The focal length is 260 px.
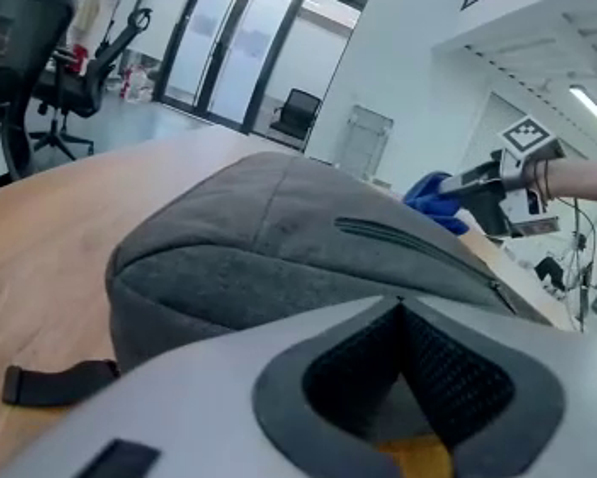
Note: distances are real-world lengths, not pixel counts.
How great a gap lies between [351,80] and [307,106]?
73.4 centimetres

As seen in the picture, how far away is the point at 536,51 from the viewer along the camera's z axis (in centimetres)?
150.4

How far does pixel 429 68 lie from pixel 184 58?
3.771 m

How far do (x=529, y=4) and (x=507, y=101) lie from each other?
2512mm

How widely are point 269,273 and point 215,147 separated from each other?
637 millimetres

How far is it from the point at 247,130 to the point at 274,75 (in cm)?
92.2

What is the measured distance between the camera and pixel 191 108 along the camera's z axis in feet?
12.500

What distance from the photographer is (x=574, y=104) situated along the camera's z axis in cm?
200.2

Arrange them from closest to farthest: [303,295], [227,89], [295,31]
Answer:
[303,295] → [295,31] → [227,89]

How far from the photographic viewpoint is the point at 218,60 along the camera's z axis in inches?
134.72

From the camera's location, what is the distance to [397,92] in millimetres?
3004

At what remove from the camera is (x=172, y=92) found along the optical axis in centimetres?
375.6

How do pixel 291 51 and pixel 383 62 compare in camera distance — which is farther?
pixel 291 51

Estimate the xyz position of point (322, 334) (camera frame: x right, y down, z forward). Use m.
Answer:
(0.007, 0.032, 0.090)

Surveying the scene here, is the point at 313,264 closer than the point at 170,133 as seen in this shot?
Yes

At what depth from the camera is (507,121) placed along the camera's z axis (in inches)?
114.47

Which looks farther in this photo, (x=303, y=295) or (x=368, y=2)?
(x=368, y=2)

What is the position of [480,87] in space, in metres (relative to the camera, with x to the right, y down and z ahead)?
(2.644, -2.240, 2.725)

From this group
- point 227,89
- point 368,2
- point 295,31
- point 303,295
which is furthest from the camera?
point 227,89

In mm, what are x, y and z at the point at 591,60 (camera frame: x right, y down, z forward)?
(2630, -1561, 940)

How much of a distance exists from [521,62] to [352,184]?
389.8 cm

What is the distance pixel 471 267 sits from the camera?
7.71 inches

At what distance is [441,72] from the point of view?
8.984ft
